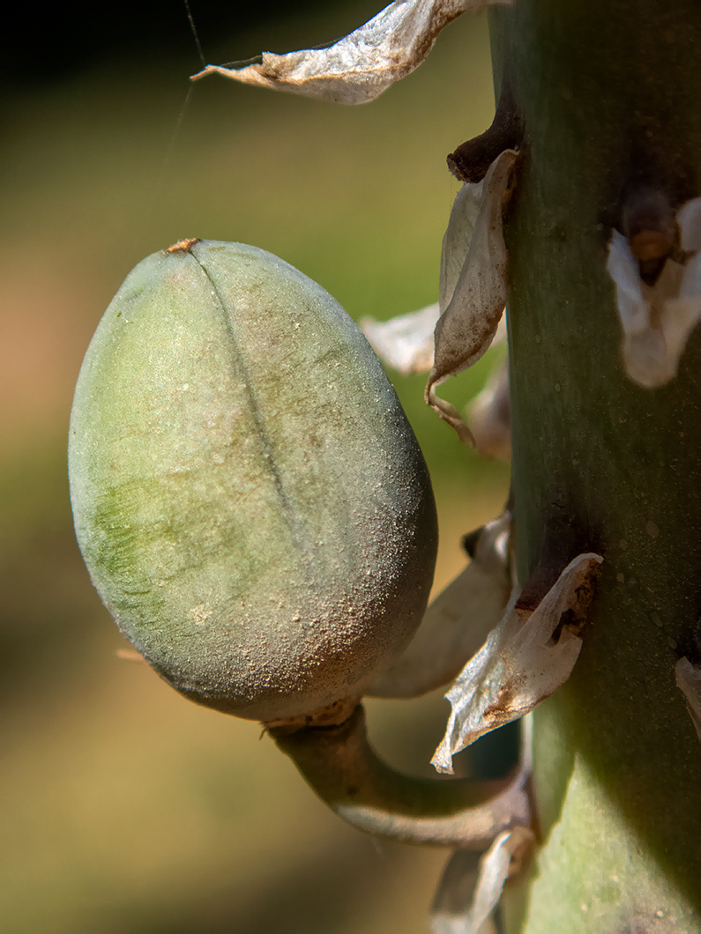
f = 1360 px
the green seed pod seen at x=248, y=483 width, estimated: 2 centimetres
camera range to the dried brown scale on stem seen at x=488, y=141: 7 centimetres
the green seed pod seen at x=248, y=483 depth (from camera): 7 centimetres
